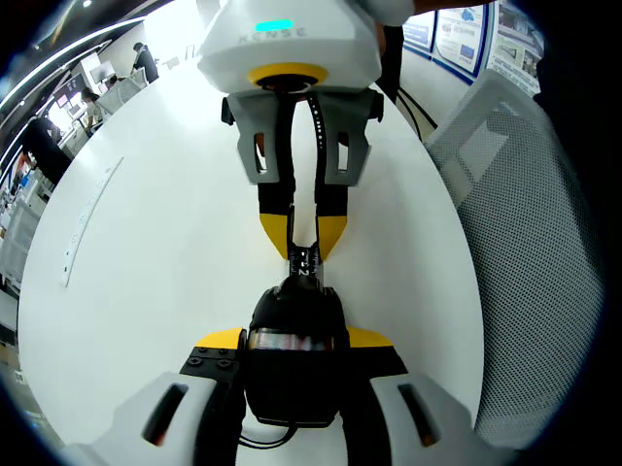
the surface at [161, 261] depth estimate (mm)	175
distant one of the surface at [349, 214], the surface at [207, 116]	surface at [207, 116]
estimated depth of the surface at [211, 251] (mm)	180
